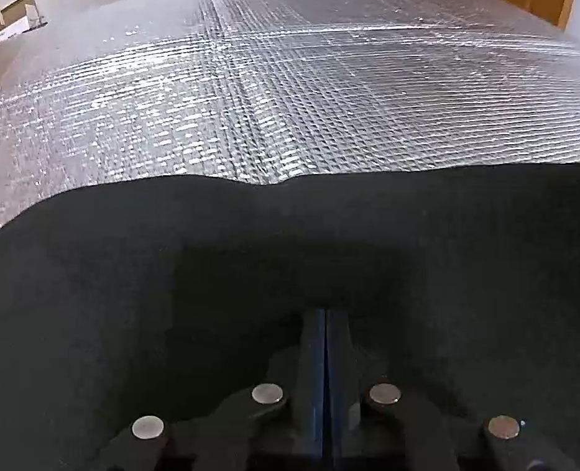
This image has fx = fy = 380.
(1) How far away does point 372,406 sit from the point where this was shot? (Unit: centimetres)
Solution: 7.4 centimetres
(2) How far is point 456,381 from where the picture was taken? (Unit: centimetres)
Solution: 11.2 centimetres
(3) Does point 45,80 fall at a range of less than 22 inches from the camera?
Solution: yes
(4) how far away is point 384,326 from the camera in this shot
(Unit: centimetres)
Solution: 12.7 centimetres
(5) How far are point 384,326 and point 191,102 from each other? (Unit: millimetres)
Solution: 182 millimetres
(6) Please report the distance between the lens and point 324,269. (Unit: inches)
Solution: 5.5 inches
